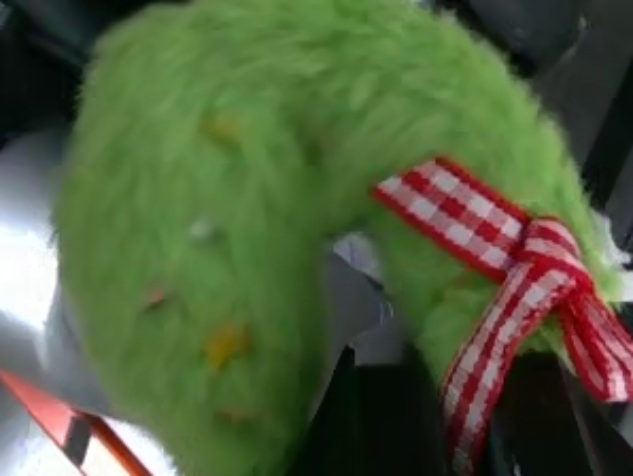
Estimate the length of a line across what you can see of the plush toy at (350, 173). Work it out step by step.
True size ≈ 5.7 cm
Edges: (92, 362), (503, 63)
Apparent size = sqrt((503 - 92)^2 + (362 - 63)^2) = 508 px
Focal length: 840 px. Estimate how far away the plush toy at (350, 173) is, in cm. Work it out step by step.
Distance = focal length * true size / apparent size = 840 * 5.7 / 508 = 9.4 cm
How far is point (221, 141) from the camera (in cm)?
8.6
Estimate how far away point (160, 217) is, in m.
0.085
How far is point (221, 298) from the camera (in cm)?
8.5
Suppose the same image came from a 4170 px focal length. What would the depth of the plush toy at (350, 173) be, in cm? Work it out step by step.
Distance = focal length * true size / apparent size = 4170 * 5.7 / 508 = 46.8 cm
